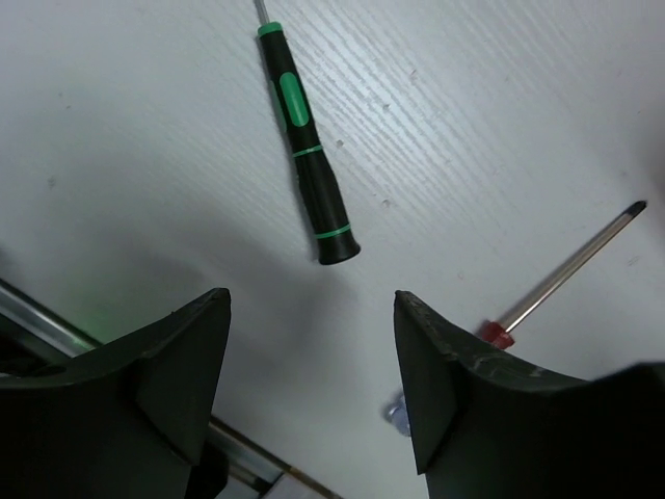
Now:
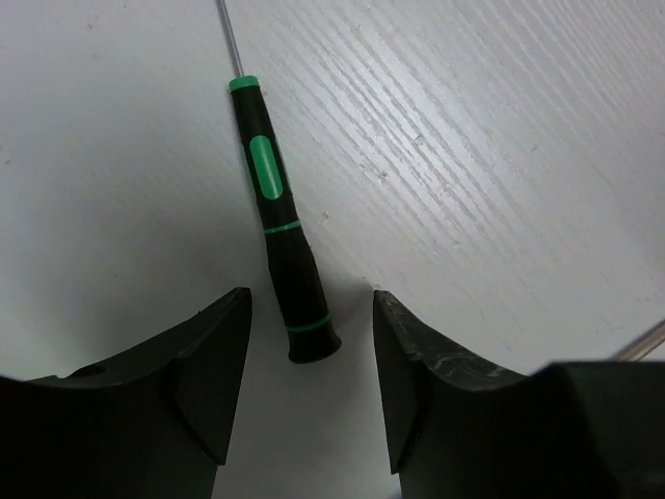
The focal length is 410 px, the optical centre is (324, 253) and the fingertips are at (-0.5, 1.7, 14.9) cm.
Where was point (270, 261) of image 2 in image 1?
[299, 179]
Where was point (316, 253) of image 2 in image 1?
[336, 172]
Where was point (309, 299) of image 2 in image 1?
[332, 212]
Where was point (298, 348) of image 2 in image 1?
[325, 253]
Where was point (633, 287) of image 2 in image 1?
[591, 192]
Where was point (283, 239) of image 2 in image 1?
[308, 160]
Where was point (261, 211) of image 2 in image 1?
[289, 138]
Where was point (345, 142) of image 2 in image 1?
[354, 79]
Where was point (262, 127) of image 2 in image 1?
[288, 66]
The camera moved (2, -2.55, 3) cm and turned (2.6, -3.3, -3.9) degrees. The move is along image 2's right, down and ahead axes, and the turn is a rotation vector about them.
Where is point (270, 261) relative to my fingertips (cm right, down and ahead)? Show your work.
Match in image 1: (299, 179)
Lens distortion: small
With the camera's turn undone = (299, 179) rotated by (-2.6, 3.3, 3.9) degrees = (327, 197)
Shift in y = 197 − 261 = -64 px
Pixels from centre = 197 − 253 = -56 px
Depth = (focal length × move down − pixels from centre × move ahead) / shift = (410 × (-2.55) − (-56) × 3) / (-64) = (-1045.5 − (-168)) / (-64) = -877.5 / (-64) = 13.7 cm
Right of the camera = (x − centre x) × depth / focal length = (270 − 324) × 13.7 / 410 = -1.8 cm
Down from the camera = (y − centre y) × depth / focal length = (261 − 253) × 13.7 / 410 = 0.3 cm
Offset = (right, down, depth) − fingertips = (-1.8, 0.3, 13.7) − (-0.5, 1.7, 14.9) = (-1.3, -1.4, -1.2) cm
If I closed now, would that point be between the fingertips? maybe
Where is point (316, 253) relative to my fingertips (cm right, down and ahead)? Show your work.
Match in image 1: (336, 172)
Lens distortion: small
With the camera's turn undone = (336, 172) rotated by (-2.6, 3.3, 3.9) degrees = (364, 193)
Shift in y = 193 − 253 = -60 px
Pixels from centre = 193 − 253 = -60 px
Depth = (focal length × move down − pixels from centre × move ahead) / shift = (410 × (-2.55) − (-60) × 3) / (-60) = (-1045.5 − (-180)) / (-60) = -865.5 / (-60) = 14.4 cm
Right of the camera = (x − centre x) × depth / focal length = (316 − 324) × 14.4 / 410 = -0.3 cm
Down from the camera = (y − centre y) × depth / focal length = (253 − 253) × 14.4 / 410 = 0.0 cm
Offset = (right, down, depth) − fingertips = (-0.3, 0.0, 14.4) − (-0.5, 1.7, 14.9) = (0.2, -1.7, -0.5) cm
If I closed now, would that point be between the fingertips? maybe
